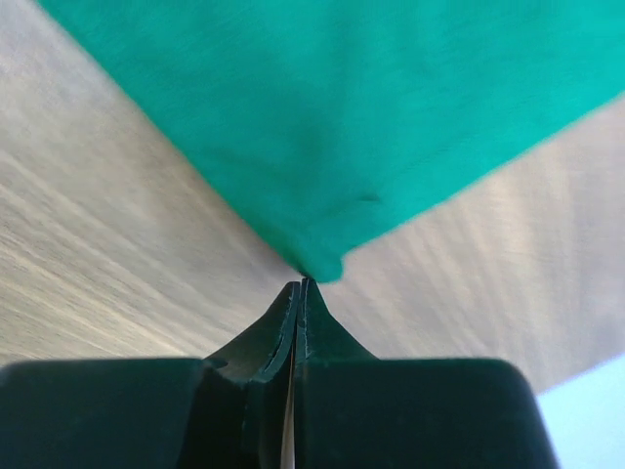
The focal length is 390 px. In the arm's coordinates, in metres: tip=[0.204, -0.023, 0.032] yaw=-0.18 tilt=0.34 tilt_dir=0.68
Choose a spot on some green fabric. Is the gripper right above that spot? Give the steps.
Green fabric: at (335, 117)
Where the gripper would land: (295, 269)
Error right in the picture ≈ 0.014 m
Error up in the picture ≈ 0.062 m
Picture right, in the arm's axes = (cos(yaw), sin(yaw)) = (cos(-0.18), sin(-0.18)) = (0.984, -0.179)
Picture up, in the arm's axes = (-sin(yaw), cos(yaw)) = (0.179, 0.984)
Move = error right × picture right + error up × picture up = 0.014 × (0.984, -0.179) + 0.062 × (0.179, 0.984) = (0.025, 0.059) m
Goal = tip + move = (0.204, -0.023) + (0.025, 0.059) = (0.229, 0.036) m
Length of the move = √(0.025² + 0.059²) = 0.064 m
Lined up (within 0.02 m)? 0.064 ≥ 0.02, so no
